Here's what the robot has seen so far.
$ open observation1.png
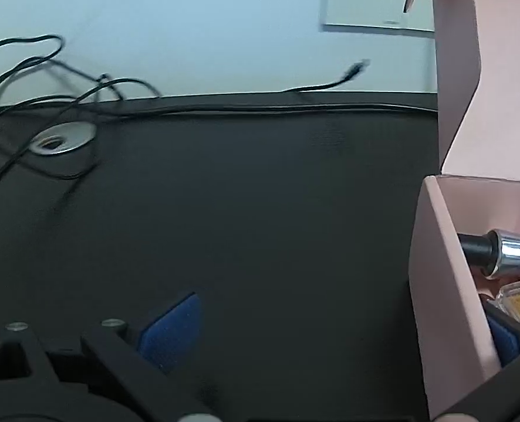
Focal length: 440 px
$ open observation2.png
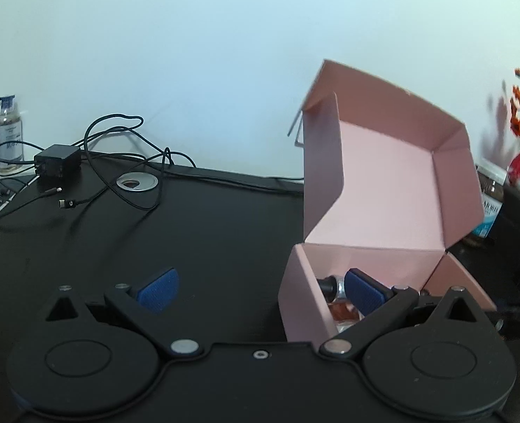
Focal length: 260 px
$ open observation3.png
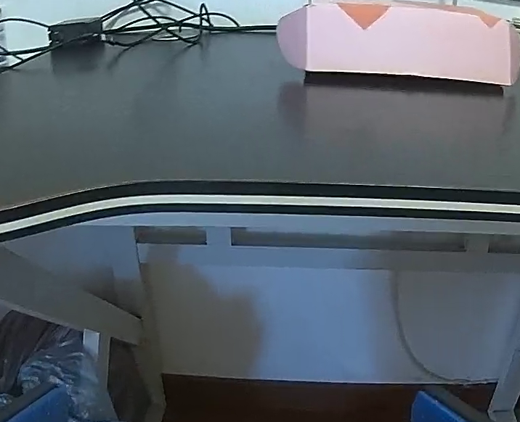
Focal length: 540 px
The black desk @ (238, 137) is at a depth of 286 millimetres.
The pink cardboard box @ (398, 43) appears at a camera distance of 413 millimetres.
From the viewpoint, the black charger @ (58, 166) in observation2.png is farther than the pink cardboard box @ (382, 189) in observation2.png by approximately 63 millimetres.
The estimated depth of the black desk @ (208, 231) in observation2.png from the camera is 272 millimetres.
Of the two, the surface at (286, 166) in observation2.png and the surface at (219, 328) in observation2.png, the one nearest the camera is the surface at (219, 328) in observation2.png.
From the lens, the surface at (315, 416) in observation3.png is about 1049 millimetres away.
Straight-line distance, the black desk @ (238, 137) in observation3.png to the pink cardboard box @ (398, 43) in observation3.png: 201 millimetres.
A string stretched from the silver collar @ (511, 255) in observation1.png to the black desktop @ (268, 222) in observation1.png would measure 136 millimetres.
